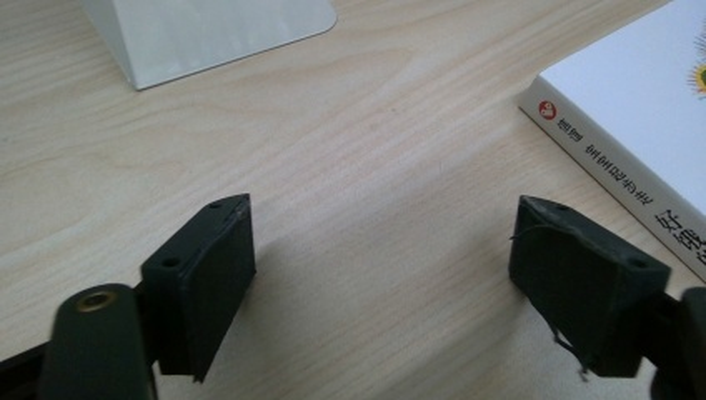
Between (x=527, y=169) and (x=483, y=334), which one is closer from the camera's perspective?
(x=483, y=334)

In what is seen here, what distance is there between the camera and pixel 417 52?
0.143m

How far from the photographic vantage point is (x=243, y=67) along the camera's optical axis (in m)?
0.140

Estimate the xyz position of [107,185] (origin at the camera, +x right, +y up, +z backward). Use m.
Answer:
(-0.080, 0.005, -0.116)

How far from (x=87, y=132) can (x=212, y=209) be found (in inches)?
3.07

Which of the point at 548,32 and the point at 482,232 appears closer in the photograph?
the point at 482,232

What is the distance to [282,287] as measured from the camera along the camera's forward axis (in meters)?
0.102

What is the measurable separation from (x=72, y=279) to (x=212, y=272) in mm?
63

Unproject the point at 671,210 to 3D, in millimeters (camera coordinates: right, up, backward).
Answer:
(88, -3, -99)

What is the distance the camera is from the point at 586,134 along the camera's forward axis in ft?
0.364

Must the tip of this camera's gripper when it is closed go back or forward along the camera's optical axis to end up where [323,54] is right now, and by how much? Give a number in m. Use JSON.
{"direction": "forward", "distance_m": 0.029}

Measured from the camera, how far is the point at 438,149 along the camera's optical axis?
0.122 meters

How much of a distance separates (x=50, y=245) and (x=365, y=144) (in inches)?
4.00

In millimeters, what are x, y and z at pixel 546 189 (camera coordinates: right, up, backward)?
(62, 4, -115)

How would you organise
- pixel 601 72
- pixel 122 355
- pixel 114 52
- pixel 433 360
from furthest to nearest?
pixel 114 52 → pixel 601 72 → pixel 433 360 → pixel 122 355

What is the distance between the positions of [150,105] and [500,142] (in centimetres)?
12.5

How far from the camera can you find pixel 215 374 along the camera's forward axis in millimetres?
92

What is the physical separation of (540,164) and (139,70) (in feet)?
0.493

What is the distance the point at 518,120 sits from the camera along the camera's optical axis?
127 mm

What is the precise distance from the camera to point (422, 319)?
0.320 ft

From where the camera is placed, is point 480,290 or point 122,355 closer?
point 122,355

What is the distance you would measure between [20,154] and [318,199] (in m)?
0.104

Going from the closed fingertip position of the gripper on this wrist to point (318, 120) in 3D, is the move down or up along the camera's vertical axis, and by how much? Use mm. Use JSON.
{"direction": "up", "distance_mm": 35}

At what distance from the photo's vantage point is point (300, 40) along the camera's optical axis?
0.480ft

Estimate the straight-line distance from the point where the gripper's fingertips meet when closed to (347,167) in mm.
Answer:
22

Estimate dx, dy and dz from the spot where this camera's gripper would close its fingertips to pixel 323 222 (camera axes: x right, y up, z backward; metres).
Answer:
(-0.018, 0.001, 0.003)

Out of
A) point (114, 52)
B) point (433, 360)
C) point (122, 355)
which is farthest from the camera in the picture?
point (114, 52)
